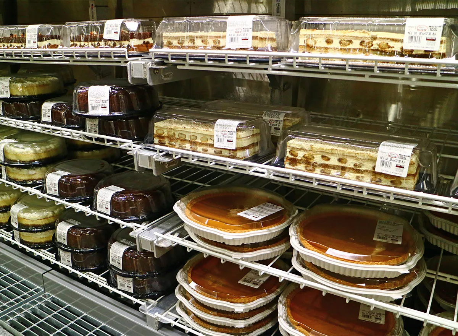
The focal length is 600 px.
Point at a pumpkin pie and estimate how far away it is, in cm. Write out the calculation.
Position in the image: (353, 235)
Edge pixels: (298, 224), (415, 248)
Span in pixels = √((415 − 298)² + (248 − 224)²) = 119 px
Actual span ≈ 28.0 cm
Distance = focal length × actual span ÷ span in pixels = 600 × 28.0 ÷ 119 = 141.2 cm
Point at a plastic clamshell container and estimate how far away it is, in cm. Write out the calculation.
Position in the image: (357, 156)
Edge pixels: (278, 144), (436, 169)
Span in pixels = √((436 − 278)² + (169 − 144)²) = 160 px
Actual span ≈ 35.0 cm
Distance = focal length × actual span ÷ span in pixels = 600 × 35.0 ÷ 160 = 131.2 cm
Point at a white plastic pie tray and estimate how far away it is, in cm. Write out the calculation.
Position in the image: (356, 267)
Edge pixels: (294, 248), (414, 265)
Span in pixels = √((414 − 294)² + (265 − 248)²) = 121 px
Actual span ≈ 26.4 cm
Distance = focal length × actual span ÷ span in pixels = 600 × 26.4 ÷ 121 = 130.9 cm
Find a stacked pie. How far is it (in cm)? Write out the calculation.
Position in the image: (358, 251)
Edge pixels: (289, 232), (425, 268)
Span in pixels = √((425 − 289)² + (268 − 232)²) = 141 px
Actual span ≈ 31.6 cm
Distance = focal length × actual span ÷ span in pixels = 600 × 31.6 ÷ 141 = 134.5 cm
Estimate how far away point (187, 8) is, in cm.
193.4
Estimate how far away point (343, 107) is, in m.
1.736
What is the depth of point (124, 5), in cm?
208.4
